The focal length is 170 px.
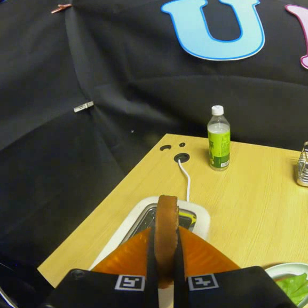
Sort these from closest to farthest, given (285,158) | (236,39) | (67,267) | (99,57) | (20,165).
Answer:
(67,267) → (236,39) → (285,158) → (20,165) → (99,57)

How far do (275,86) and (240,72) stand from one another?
13.1 centimetres

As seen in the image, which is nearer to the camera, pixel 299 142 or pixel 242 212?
pixel 242 212

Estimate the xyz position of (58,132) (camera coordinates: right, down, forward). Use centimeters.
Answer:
(-40.4, -10.8, 65.3)

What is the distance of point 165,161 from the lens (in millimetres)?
603

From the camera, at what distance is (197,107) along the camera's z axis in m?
0.642

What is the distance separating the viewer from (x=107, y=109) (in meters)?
0.792

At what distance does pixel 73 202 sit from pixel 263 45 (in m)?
1.063

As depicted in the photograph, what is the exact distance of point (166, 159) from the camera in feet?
2.009

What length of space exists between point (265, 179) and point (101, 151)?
74.0 centimetres

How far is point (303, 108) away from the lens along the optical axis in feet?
1.362

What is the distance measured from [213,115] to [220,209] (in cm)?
27.7

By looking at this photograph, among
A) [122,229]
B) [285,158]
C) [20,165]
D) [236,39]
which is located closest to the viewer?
[122,229]

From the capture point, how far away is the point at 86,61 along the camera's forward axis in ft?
2.135

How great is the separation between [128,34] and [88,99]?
1.251 ft

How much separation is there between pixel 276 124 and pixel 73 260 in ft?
2.610

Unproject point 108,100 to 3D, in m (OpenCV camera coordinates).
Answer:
(-0.212, -0.285, 0.757)

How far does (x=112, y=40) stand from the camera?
58.4cm

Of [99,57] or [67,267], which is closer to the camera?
[67,267]

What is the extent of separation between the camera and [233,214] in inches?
13.91

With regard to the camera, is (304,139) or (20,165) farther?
(20,165)

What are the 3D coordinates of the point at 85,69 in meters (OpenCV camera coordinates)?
(-0.319, -0.438, 0.665)

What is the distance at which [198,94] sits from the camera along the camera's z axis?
1.990 feet
